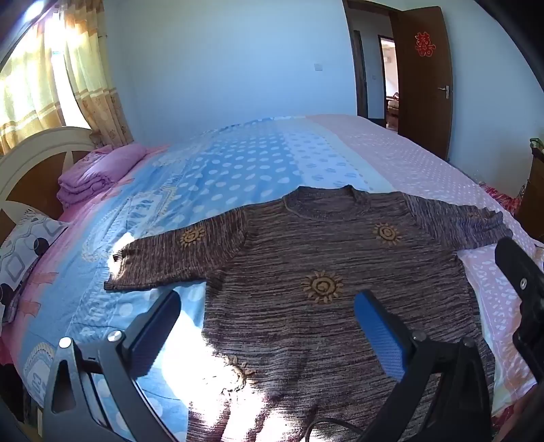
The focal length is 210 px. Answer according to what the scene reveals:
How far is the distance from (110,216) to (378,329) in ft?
2.445

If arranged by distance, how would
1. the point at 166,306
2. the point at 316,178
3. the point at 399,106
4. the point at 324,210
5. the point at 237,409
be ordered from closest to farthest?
the point at 166,306 < the point at 237,409 < the point at 324,210 < the point at 316,178 < the point at 399,106

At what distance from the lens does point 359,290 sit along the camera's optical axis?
24.6cm

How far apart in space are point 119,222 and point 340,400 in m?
0.647

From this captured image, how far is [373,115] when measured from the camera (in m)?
3.316

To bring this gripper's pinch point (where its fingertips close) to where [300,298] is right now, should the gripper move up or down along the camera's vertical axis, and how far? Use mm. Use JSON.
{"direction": "down", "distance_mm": 50}

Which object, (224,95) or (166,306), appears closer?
(166,306)

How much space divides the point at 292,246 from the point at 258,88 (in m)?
2.114

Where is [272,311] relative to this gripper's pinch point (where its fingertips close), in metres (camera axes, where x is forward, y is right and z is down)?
(0.118, 0.008, 0.065)

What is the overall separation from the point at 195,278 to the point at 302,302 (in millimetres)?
172

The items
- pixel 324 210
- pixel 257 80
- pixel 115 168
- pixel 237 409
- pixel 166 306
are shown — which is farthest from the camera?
pixel 257 80

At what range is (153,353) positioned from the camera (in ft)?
0.227

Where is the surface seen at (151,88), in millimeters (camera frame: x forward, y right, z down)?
(1626, -1267, -1585)

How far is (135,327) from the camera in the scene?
6.7 cm

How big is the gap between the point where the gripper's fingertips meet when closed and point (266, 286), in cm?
15.5

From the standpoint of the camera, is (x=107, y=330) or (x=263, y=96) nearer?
(x=107, y=330)

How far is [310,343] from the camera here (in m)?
0.207

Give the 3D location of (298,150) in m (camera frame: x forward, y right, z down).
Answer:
(0.671, 0.110, -0.278)

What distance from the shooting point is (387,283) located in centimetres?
24.5

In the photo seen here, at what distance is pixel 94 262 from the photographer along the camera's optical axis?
1.229 feet

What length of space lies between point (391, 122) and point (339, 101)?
101.10 inches

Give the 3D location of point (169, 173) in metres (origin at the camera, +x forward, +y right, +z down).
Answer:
(0.722, -0.376, -0.227)

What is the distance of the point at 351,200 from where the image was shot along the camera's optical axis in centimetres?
40.2

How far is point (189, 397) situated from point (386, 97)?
481.6 cm

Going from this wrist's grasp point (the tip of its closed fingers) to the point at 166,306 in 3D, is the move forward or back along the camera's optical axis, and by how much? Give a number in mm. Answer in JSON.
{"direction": "back", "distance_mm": 43}

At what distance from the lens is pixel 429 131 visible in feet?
5.405
